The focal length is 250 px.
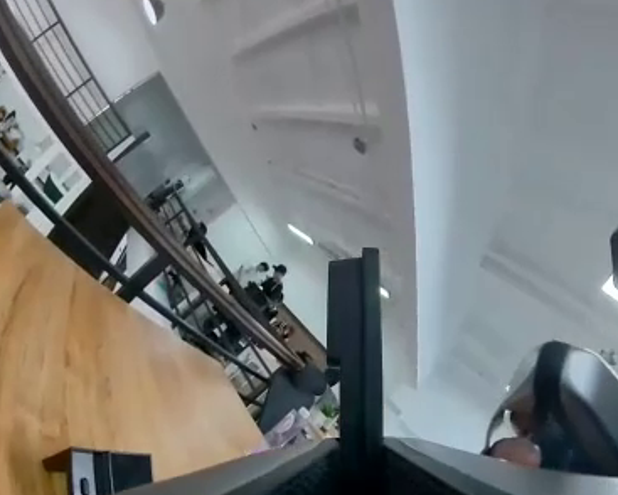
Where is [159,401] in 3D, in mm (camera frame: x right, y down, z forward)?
(-363, 327, 489)

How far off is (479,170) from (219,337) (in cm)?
280.3

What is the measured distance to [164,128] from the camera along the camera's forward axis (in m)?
5.239

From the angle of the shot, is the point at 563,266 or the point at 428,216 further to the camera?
the point at 563,266

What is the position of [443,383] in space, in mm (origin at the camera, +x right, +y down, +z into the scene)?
(2450, 2434, 3755)

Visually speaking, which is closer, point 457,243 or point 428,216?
point 428,216

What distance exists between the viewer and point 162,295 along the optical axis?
9.991 ft

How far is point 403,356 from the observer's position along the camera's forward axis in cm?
437.6

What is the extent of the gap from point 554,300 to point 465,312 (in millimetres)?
1413

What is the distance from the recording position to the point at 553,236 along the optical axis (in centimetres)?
184.3

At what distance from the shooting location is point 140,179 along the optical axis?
537.5cm

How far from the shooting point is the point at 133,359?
542 millimetres

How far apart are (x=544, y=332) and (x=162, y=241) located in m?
3.846

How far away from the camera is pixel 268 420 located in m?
1.156

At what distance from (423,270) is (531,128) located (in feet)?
5.164

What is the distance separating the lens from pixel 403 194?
1.442 m

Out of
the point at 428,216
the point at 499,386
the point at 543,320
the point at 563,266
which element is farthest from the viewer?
the point at 499,386

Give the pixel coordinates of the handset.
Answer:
(83, 477)
